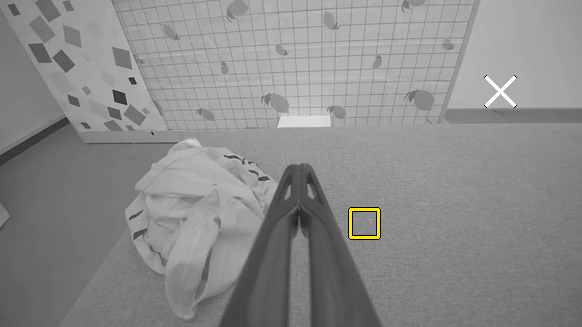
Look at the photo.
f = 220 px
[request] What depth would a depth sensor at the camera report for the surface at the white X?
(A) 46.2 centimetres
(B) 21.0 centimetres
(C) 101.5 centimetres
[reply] C
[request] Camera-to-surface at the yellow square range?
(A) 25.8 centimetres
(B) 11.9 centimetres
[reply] A
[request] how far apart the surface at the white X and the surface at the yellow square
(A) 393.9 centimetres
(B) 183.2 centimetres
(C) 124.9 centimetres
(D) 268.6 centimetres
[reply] C
